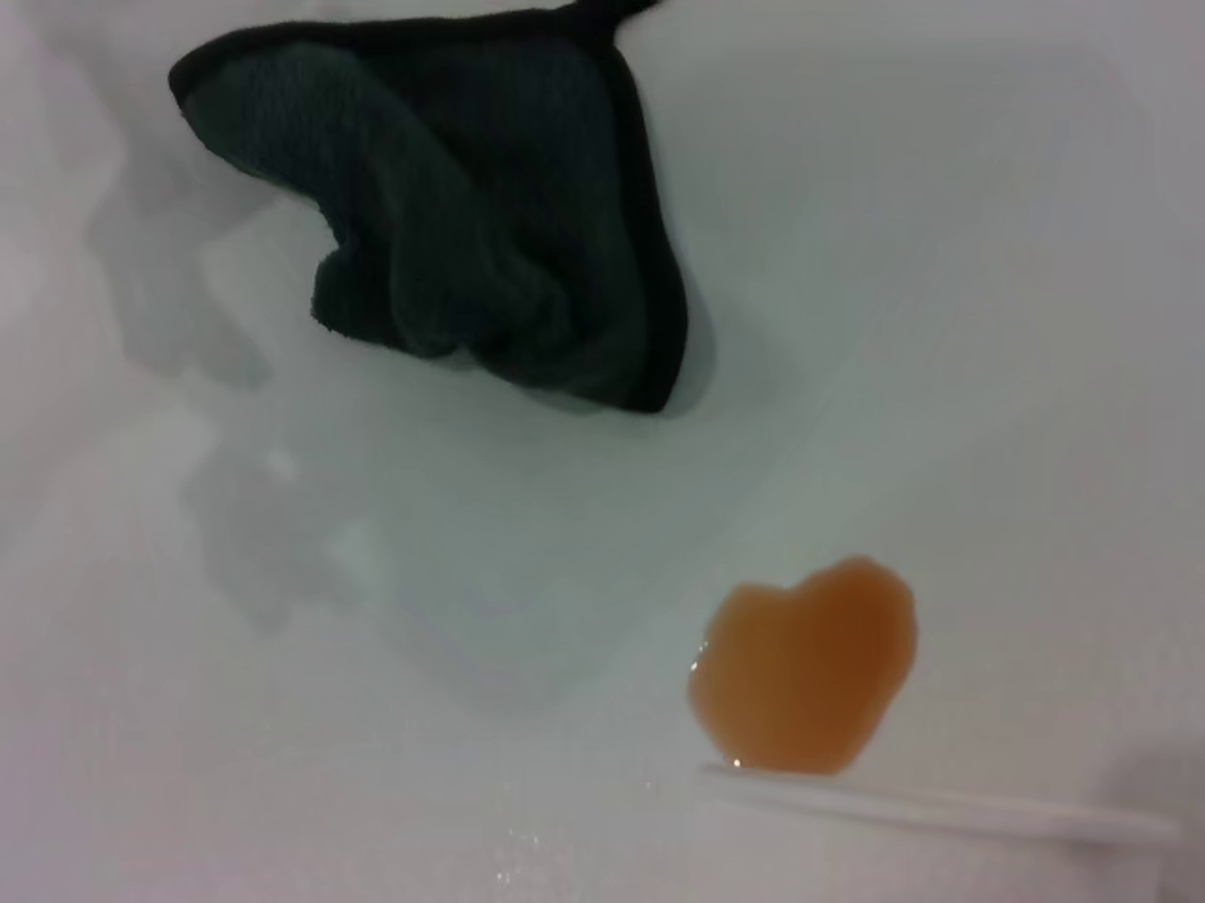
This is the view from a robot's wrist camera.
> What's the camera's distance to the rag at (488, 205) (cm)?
25.6 cm
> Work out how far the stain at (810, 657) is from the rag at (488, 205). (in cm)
12.1 cm
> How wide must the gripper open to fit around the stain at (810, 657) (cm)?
3.8 cm
